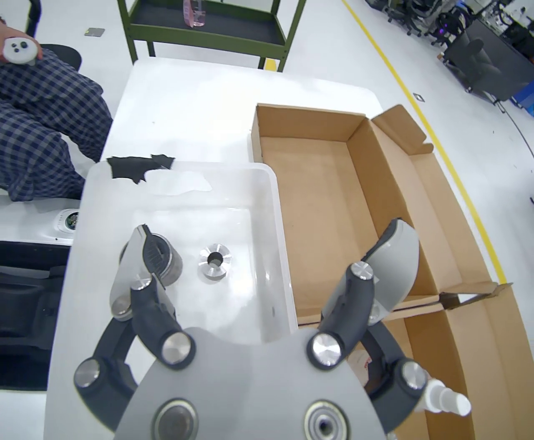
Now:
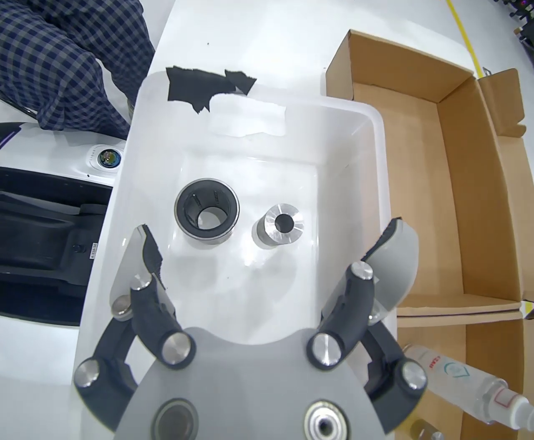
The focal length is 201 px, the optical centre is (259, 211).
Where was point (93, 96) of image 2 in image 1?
[60, 169]
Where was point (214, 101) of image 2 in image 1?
[147, 175]
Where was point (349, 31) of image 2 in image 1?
[257, 104]
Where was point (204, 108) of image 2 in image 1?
[141, 180]
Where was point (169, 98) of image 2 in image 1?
[113, 177]
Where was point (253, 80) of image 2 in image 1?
[172, 158]
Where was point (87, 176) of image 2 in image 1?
[55, 240]
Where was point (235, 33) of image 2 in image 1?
[176, 111]
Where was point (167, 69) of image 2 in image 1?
[108, 159]
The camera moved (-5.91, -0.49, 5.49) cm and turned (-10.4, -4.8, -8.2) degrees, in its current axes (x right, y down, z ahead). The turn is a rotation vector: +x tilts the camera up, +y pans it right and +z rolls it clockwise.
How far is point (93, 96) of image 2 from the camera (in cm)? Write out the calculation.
Same point in image 1: (60, 169)
Lens distortion: too large to triangulate
Estimated depth ~ 37.8 cm
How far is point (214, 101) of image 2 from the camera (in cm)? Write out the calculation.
Same point in image 1: (147, 175)
Lens distortion: small
With the camera's turn undone = (147, 175) rotated by (10.4, 4.8, 8.2) degrees = (171, 123)
Parallax in x = 171 - 214 = -43 px
Pixels from centre = 171 - 259 = -88 px
Depth = (focal length * move right - pixels from centre * move ahead) / parallax = (201 * (-5.91) - (-88) * 5.49) / (-43) = (-1187.91 - (-483.12)) / (-43) = -704.79 / (-43) = 16.4 cm
